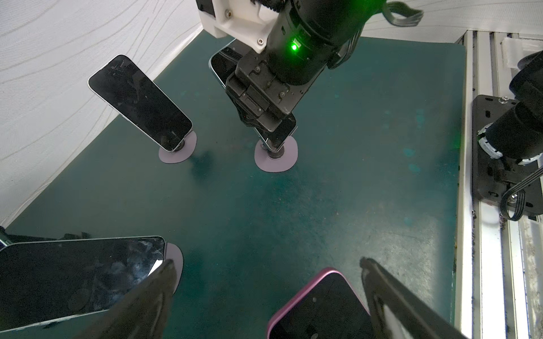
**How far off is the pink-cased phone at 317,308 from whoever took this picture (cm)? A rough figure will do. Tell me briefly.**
The range from the camera to the pink-cased phone at 317,308 is 14 centimetres.

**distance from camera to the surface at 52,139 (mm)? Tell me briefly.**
The estimated depth of the surface at 52,139 from the camera is 407 millimetres.

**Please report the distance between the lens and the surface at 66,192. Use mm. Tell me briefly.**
The range from the camera to the surface at 66,192 is 398 millimetres.

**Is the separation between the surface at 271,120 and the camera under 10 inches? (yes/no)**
Yes

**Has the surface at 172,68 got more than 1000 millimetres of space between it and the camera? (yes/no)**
No

